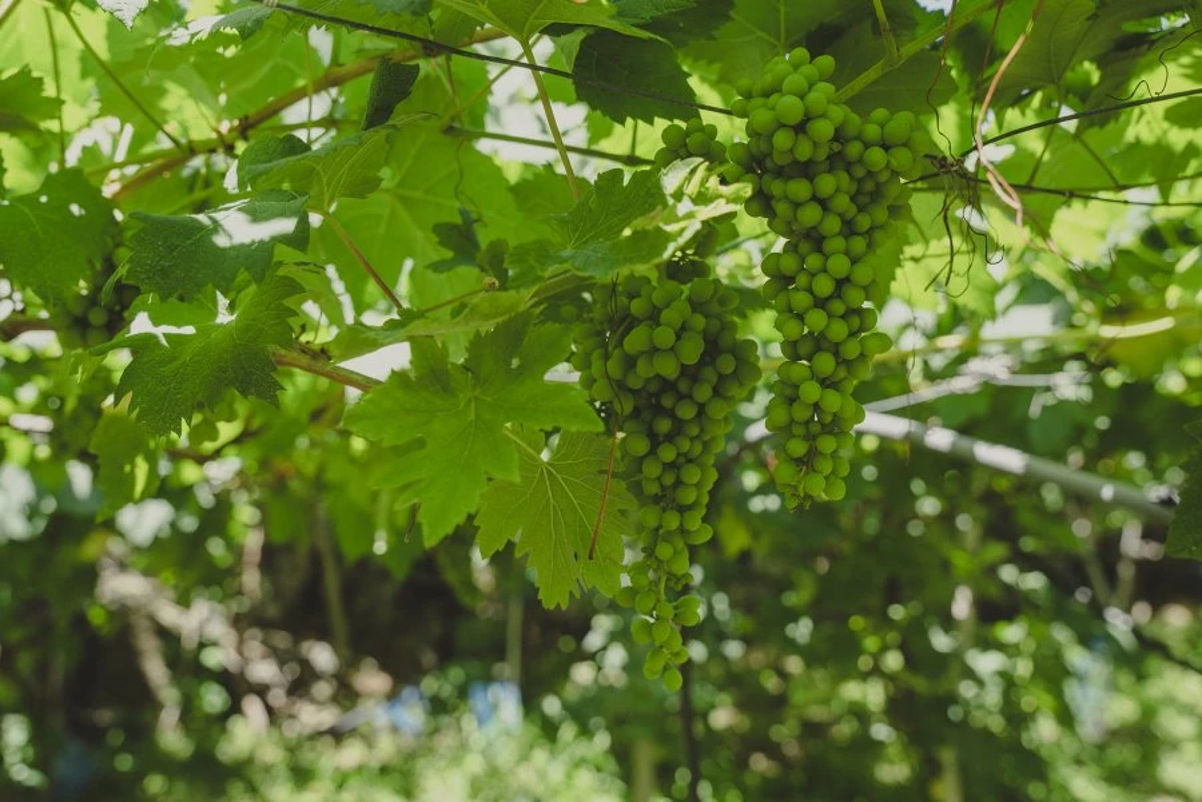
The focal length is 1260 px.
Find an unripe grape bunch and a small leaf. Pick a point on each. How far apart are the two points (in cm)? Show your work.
Unripe grape bunch: pixel (822, 253), depth ≈ 63.1 cm
Small leaf: pixel (469, 417), depth ≈ 66.0 cm
Difference in the image plane ≈ 19.8 cm
Depth difference = 66.0 − 63.1 = 2.9 cm
Total distance = √(difference in the image plane² + depth difference²) = √(19.8² + 2.9²) = 20.0 cm
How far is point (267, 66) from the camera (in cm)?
99.0
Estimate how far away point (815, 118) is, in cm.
62.3
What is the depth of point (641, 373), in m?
0.665
